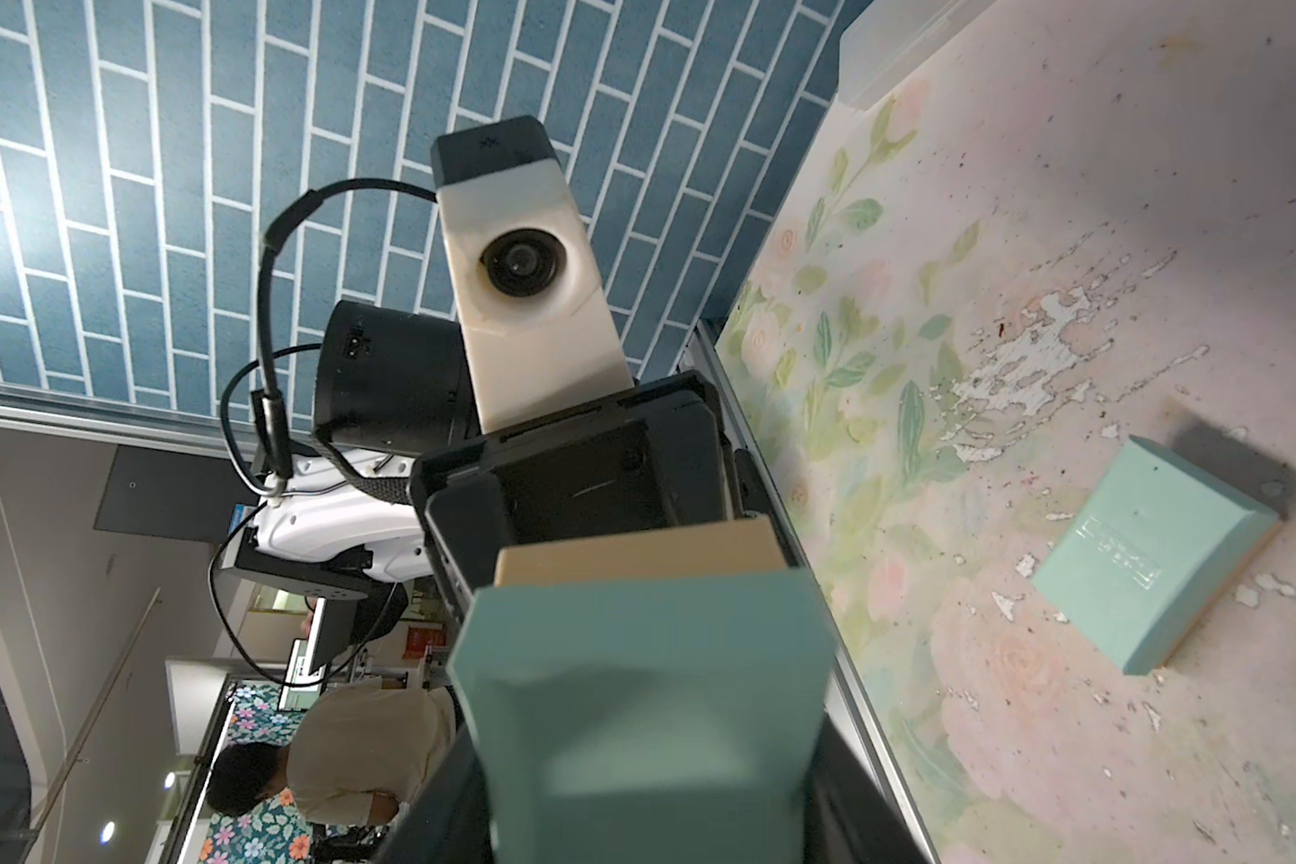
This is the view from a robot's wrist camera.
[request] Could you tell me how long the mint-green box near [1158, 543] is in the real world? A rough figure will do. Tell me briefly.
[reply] About 8 cm, I think.
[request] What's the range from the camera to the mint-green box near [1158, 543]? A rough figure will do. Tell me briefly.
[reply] Maybe 24 cm.
